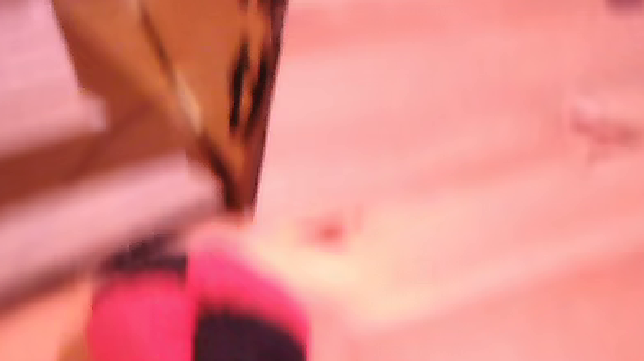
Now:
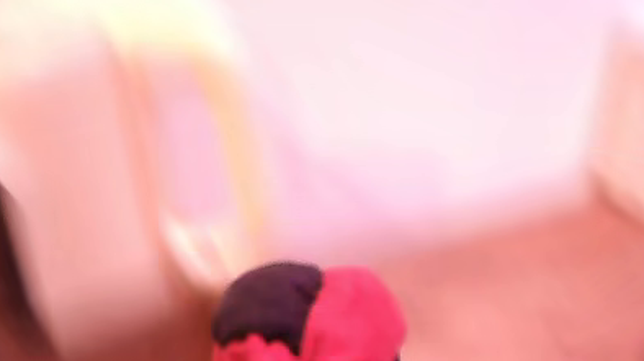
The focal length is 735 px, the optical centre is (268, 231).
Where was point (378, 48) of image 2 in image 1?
out of view
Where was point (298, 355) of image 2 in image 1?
moved
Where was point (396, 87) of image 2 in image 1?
out of view
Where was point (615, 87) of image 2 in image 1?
out of view
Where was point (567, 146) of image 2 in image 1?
out of view
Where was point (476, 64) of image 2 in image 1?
out of view
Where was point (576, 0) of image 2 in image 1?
out of view
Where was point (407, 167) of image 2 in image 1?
out of view
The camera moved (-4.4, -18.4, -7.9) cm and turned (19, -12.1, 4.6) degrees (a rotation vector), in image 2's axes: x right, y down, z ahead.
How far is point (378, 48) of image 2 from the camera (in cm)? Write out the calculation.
Match in image 1: out of view, so can't triangulate
Estimated depth ≈ 49.4 cm
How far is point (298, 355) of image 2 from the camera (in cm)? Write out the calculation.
Match in image 1: it moved, so can't triangulate
Estimated depth ≈ 10.7 cm
